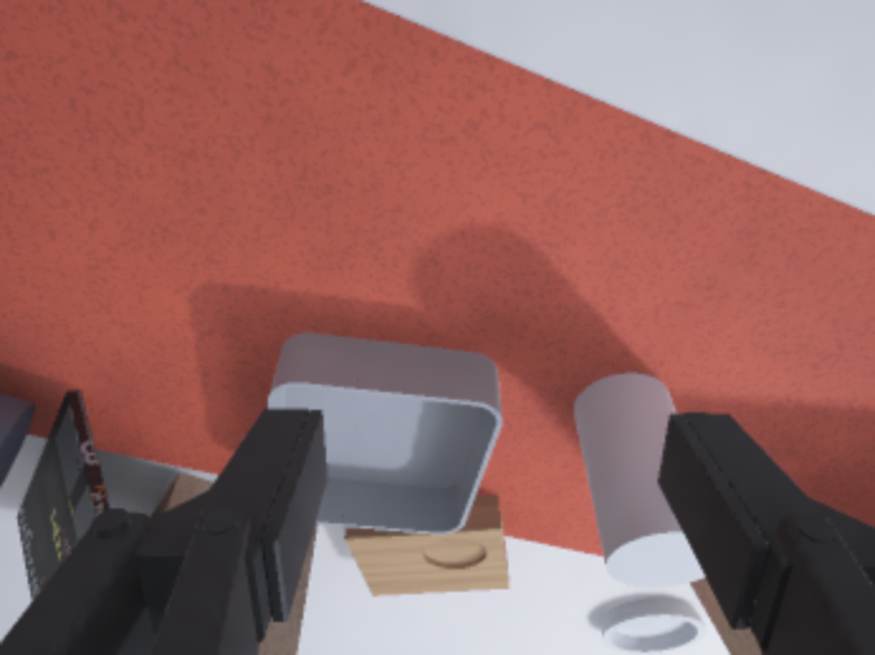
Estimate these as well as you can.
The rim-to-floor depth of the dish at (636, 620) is 0.9 centimeters.
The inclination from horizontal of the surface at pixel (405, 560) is 0°.
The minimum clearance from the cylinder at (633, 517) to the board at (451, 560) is 6.0 centimeters.
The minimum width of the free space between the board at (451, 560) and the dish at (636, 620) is 9.2 centimeters.
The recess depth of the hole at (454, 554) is 0.3 centimeters.
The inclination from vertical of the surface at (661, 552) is 90°.
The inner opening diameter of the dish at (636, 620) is 5.2 centimeters.
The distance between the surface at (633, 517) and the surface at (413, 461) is 10.4 centimeters.
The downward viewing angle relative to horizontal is 47°.
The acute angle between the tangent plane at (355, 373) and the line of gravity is 0°.
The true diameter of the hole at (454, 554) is 3.1 centimeters.
